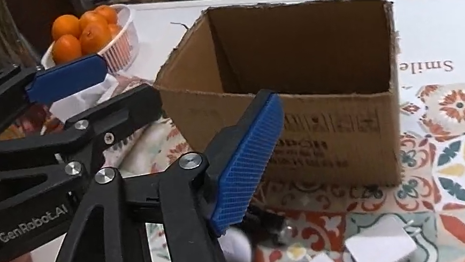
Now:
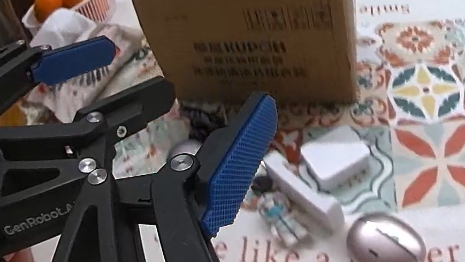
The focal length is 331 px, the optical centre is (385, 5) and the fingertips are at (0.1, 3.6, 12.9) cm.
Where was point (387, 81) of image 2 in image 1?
[431, 158]
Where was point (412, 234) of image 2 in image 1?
out of view
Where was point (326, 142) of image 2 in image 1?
[371, 236]
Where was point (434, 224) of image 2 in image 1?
out of view
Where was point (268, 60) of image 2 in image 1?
[309, 154]
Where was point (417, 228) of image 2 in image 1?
out of view
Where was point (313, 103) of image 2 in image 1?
[356, 185]
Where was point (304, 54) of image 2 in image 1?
[347, 151]
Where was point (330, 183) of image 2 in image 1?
out of view
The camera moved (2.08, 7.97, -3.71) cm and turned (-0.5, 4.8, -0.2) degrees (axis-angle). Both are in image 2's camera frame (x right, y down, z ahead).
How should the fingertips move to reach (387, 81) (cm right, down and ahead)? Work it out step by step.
Same point in image 1: (431, 158)
Lens distortion: too large to triangulate
Estimated depth ≈ 38.2 cm
Right of the camera ≈ 0.2 cm
Down from the camera ≈ 9.0 cm
From the fingertips = (right, down, depth) − fingertips = (0.2, 9.0, 38.2) − (0.1, 3.6, 12.9) = (0.1, 5.4, 25.3) cm
Would the fingertips close on that exact spot? no
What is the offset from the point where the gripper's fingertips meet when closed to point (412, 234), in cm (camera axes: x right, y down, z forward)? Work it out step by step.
Same point in image 1: out of view, so can't triangulate
Estimated depth ≈ 20.1 cm
Right of the camera ≈ 2.0 cm
Down from the camera ≈ 16.9 cm
From the fingertips = (right, down, depth) − fingertips = (2.0, 16.9, 20.1) − (0.1, 3.6, 12.9) = (1.9, 13.3, 7.2) cm
Would the fingertips close on that exact spot? no
